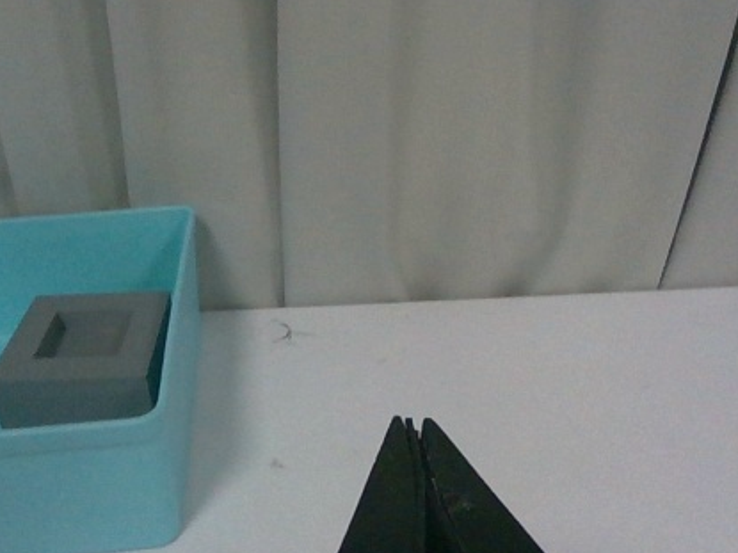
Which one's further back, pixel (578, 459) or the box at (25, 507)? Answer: pixel (578, 459)
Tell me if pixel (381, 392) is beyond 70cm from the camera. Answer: no
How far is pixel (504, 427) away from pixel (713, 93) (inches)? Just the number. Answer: 10.9
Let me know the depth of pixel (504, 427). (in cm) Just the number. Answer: 48.0
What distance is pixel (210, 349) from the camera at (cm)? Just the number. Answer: 54.7
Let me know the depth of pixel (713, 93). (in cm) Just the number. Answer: 50.9
